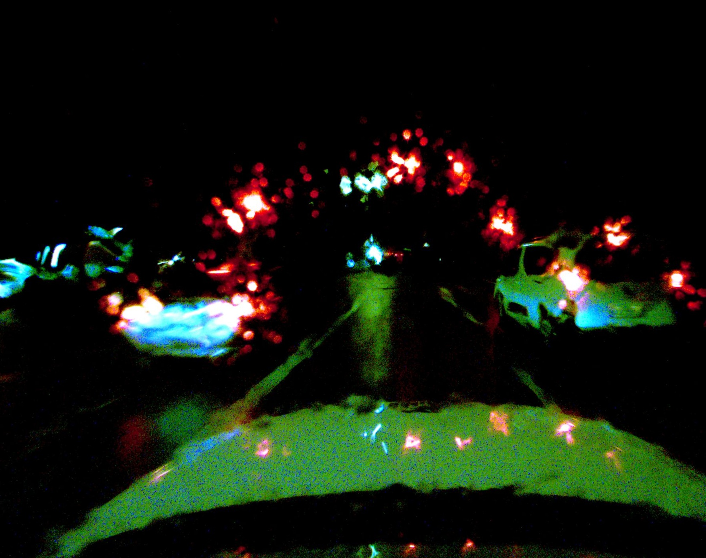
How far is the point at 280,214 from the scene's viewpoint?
13.1 metres

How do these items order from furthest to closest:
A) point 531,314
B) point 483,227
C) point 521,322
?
point 483,227 → point 521,322 → point 531,314

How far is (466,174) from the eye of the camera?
2058cm

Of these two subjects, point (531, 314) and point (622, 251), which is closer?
point (622, 251)

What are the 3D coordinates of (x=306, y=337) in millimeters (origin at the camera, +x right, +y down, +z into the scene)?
(-787, 1036, 7299)

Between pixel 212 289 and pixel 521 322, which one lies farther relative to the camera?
pixel 521 322

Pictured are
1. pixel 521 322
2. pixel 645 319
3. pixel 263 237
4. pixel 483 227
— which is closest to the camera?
pixel 645 319

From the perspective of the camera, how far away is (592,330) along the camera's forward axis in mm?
4775

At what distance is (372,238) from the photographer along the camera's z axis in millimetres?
41285

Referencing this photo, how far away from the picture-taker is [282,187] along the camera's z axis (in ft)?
42.3

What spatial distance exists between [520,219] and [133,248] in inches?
1762

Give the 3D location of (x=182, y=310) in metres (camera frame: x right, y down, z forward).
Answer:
(-2.18, 0.39, 5.53)

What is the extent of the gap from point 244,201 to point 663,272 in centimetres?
3193

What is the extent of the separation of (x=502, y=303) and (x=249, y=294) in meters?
5.47

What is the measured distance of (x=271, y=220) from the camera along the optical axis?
13.0 meters

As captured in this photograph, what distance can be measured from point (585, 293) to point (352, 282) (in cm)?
2912

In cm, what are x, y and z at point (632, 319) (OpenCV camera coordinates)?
(371, 54, 468)

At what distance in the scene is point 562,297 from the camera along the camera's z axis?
16.1 ft

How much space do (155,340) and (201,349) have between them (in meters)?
0.62

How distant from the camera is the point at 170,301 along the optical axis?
218 inches

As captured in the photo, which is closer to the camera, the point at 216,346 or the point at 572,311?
the point at 572,311

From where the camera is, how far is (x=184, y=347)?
5.48 meters

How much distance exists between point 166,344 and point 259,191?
8220 millimetres
